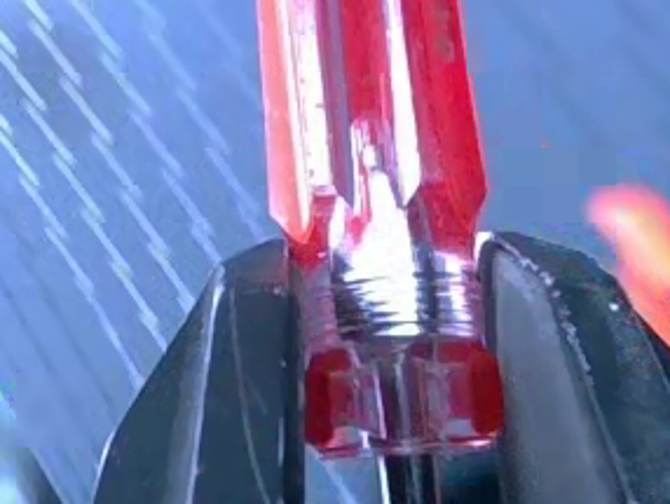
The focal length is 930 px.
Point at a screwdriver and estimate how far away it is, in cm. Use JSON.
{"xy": [371, 116], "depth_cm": 10.1}
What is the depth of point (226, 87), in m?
0.29
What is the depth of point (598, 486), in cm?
6.4
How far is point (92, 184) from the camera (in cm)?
34.0
